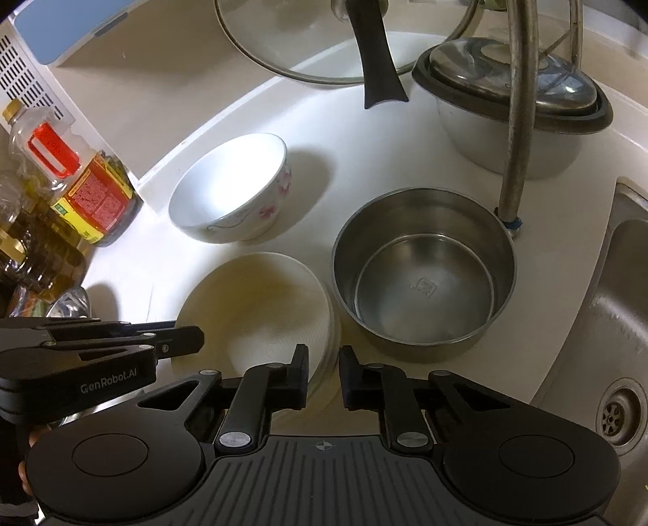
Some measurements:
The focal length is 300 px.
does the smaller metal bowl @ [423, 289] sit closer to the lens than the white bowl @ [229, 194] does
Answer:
Yes
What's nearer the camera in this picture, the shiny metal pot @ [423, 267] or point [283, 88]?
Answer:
The shiny metal pot @ [423, 267]
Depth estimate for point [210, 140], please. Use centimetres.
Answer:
36.7 centimetres
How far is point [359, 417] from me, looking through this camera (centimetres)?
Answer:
17.2 centimetres
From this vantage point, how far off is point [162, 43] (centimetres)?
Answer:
25.2 centimetres
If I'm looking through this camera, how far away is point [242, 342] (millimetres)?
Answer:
190 millimetres
